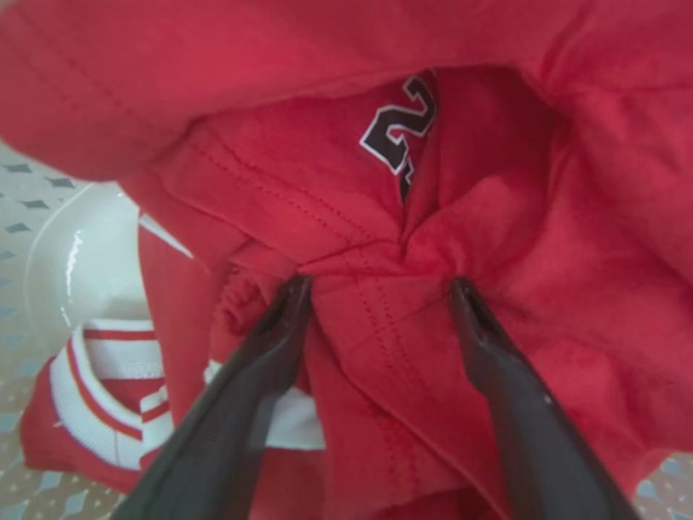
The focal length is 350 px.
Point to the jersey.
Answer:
[398,130]

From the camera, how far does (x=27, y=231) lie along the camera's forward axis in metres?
0.129

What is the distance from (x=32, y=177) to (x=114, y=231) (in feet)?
0.097

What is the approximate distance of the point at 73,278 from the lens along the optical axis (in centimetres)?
13.8

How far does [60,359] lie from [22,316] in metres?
0.024

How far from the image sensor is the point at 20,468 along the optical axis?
11.8 cm

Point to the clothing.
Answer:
[528, 238]

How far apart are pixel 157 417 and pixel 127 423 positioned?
12mm

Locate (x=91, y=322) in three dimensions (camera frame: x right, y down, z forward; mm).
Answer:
(-93, 23, 132)

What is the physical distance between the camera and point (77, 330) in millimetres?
128

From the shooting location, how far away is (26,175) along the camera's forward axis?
0.405 feet

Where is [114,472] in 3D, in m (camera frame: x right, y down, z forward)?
(-0.078, 0.071, 0.116)

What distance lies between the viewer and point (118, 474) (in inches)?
4.58

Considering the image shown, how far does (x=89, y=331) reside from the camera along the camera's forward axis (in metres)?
0.131

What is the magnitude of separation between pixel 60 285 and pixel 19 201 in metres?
0.032

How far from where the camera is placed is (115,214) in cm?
13.9
